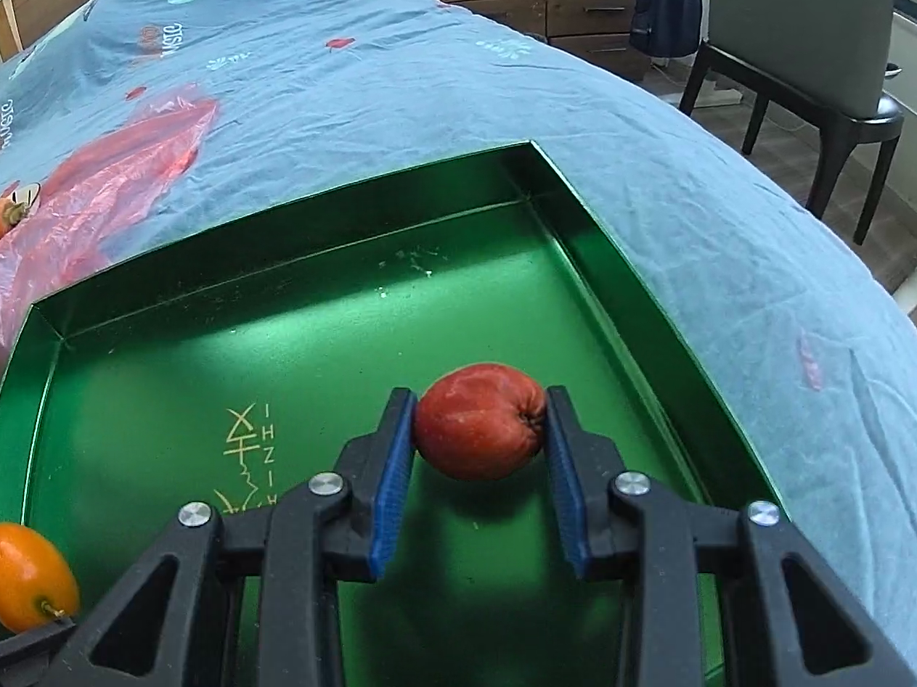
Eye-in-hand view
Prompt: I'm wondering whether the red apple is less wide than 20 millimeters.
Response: no

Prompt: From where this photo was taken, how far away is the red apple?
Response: 100 millimeters

